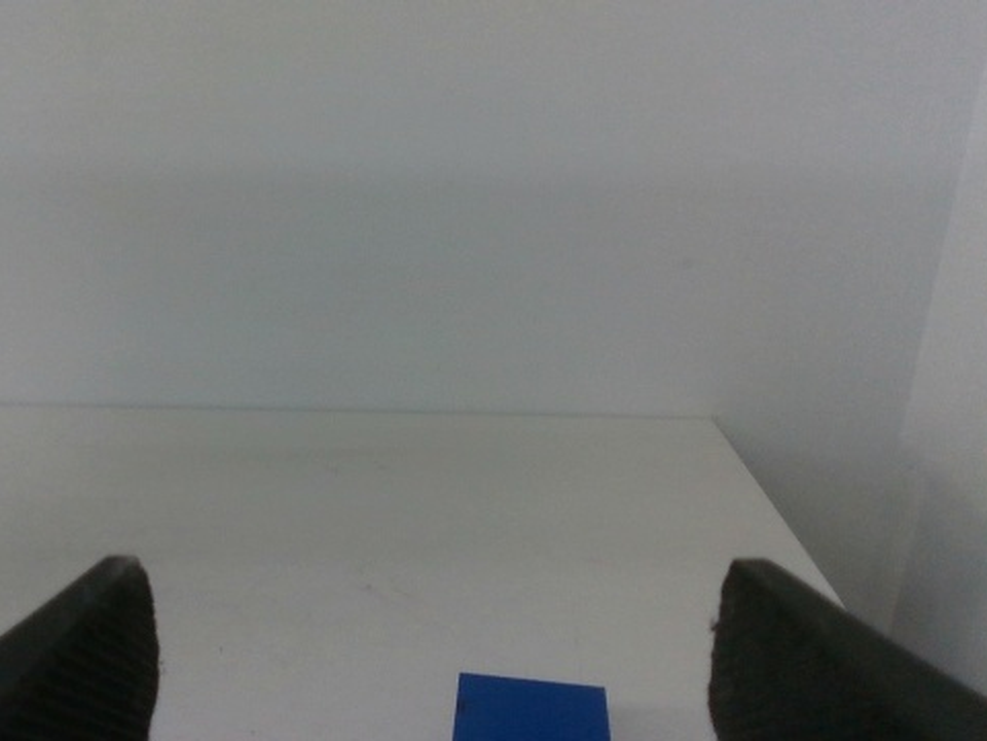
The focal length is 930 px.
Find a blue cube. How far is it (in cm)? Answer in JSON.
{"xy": [533, 707], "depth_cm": 32.7}
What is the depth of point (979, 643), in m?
0.578
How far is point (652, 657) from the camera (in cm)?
40.9
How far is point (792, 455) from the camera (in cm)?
66.5
